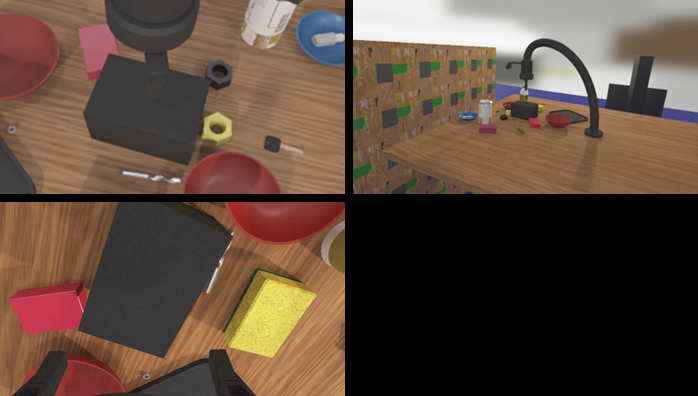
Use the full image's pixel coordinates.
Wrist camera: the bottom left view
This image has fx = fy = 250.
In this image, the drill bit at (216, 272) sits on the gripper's right.
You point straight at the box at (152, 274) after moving 0.008 meters right and 0.019 meters up.
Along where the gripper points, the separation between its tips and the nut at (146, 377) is 0.175 meters.
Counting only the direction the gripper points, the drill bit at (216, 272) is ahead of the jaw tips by 0.161 meters.
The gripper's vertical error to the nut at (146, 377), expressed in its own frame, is 0.187 meters down.
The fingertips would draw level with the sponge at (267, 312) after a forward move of 0.135 meters.
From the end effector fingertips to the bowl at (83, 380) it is 0.279 meters.
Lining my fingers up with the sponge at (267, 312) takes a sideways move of 0.141 meters right.
